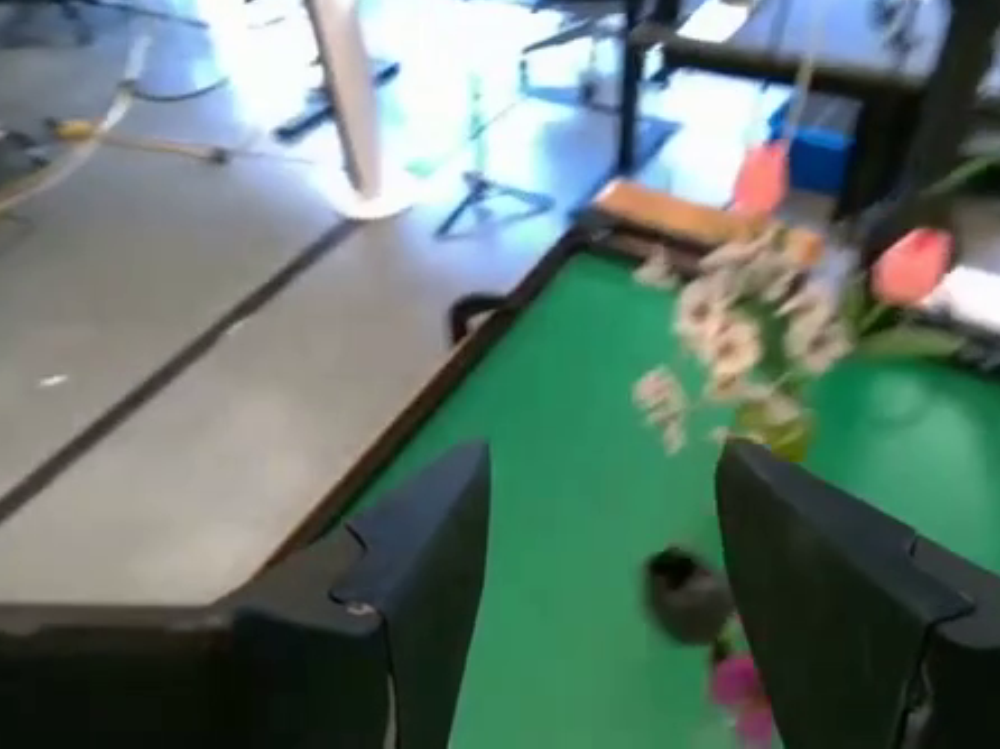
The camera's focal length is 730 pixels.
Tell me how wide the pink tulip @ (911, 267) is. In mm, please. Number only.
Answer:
58
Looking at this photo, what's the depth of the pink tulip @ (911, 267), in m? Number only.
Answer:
0.655
